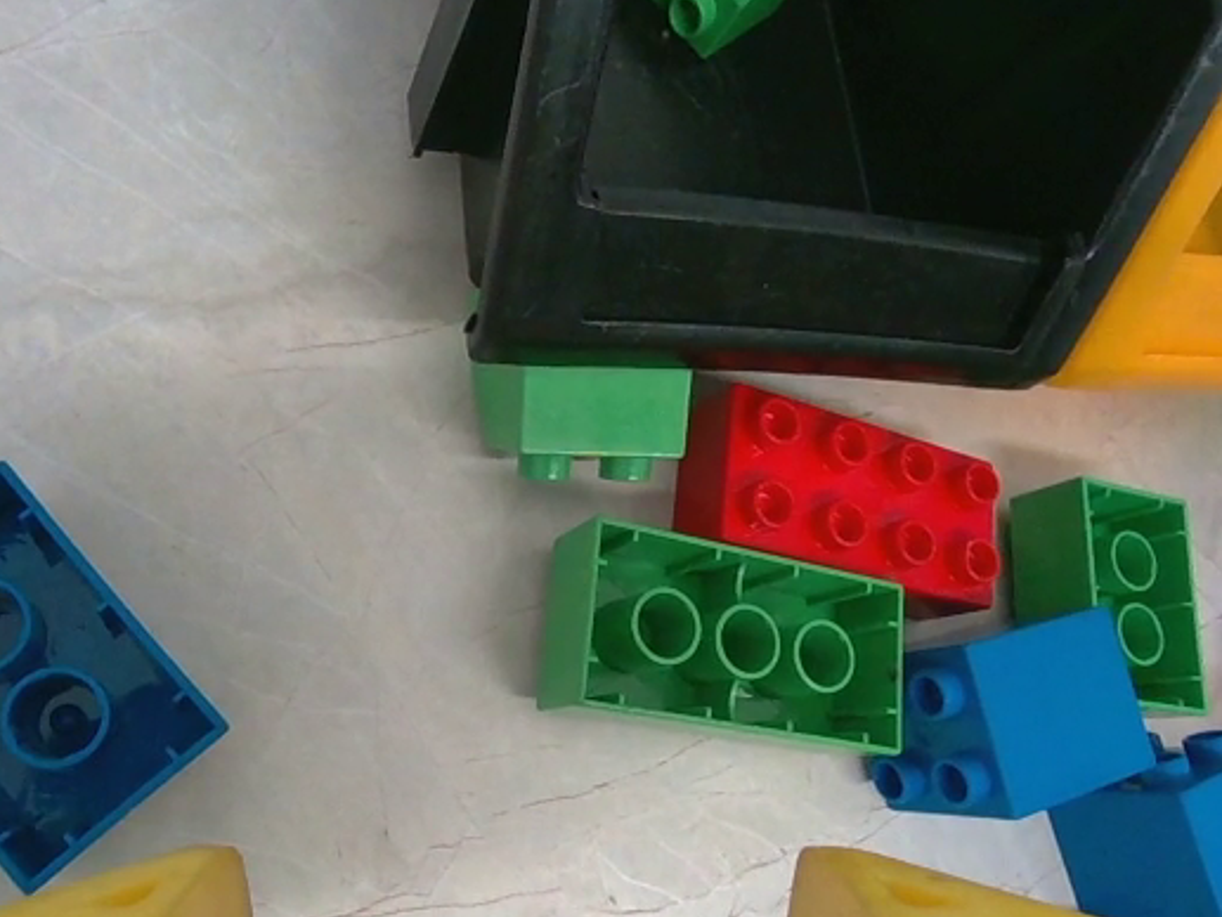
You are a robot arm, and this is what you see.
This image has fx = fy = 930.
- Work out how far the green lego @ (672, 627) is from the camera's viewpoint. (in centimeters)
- 16.1 cm
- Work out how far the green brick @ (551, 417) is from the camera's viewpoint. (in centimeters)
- 15.4 cm
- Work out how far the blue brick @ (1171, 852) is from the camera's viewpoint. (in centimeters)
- 17.9 cm
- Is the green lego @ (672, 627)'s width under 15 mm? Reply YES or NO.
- NO
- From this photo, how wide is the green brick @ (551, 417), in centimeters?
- 1.5 cm
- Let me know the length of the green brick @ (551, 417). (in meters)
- 0.037 m
